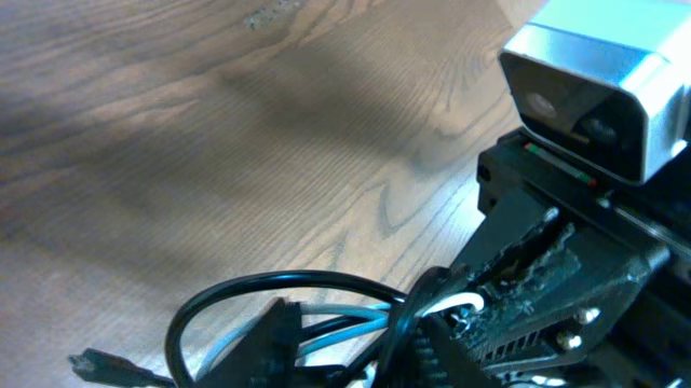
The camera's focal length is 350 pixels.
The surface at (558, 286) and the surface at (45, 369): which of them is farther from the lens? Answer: surface at (45, 369)
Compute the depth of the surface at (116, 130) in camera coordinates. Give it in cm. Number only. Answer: 26.4
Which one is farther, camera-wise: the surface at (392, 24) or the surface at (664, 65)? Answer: surface at (392, 24)
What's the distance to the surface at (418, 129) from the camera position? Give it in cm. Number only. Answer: 45.6
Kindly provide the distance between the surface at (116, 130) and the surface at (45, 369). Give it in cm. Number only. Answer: 16.3
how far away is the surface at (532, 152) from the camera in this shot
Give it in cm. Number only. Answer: 14.3
